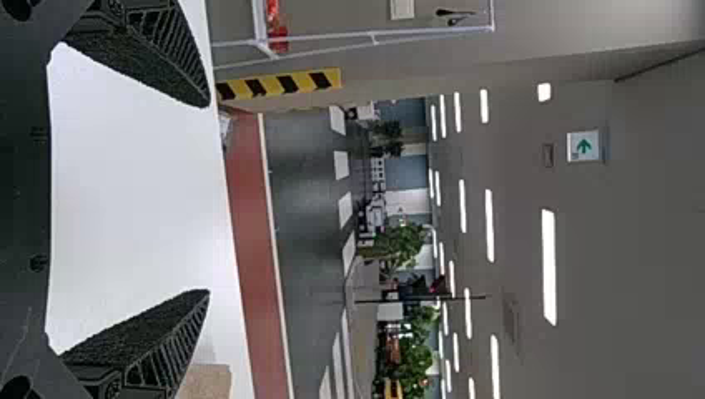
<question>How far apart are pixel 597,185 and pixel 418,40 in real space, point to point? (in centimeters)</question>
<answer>roughly 205.6 cm</answer>
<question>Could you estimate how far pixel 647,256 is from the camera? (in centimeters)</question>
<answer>roughly 237.3 cm</answer>
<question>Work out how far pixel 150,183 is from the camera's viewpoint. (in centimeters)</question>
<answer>roughly 37.5 cm</answer>
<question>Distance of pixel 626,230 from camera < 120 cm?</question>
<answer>no</answer>
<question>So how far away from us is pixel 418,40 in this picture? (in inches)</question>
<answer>roughly 74.8 in</answer>
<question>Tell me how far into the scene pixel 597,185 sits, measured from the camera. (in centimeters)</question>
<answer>roughly 289.8 cm</answer>
